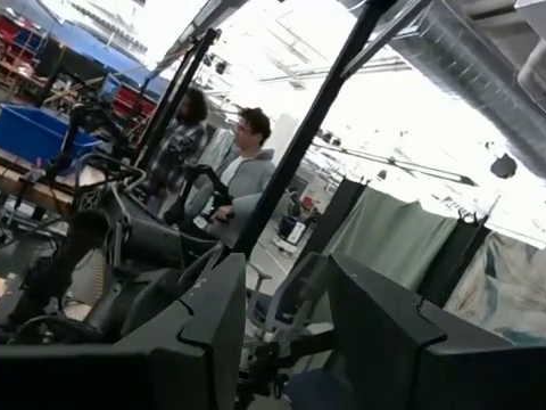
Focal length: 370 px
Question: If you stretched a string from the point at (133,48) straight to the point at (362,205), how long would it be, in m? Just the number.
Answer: 3.65

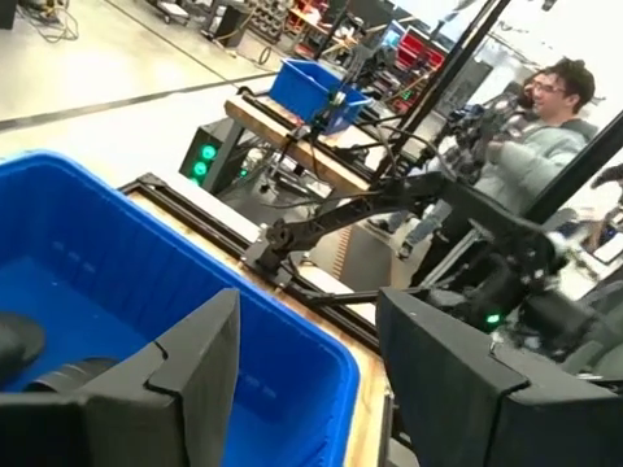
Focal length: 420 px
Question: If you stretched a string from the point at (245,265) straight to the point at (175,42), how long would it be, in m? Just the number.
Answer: 4.83

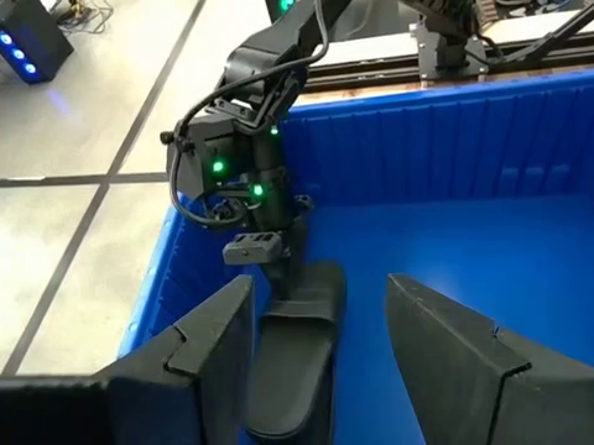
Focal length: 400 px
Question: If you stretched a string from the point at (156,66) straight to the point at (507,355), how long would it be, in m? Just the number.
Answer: 3.19

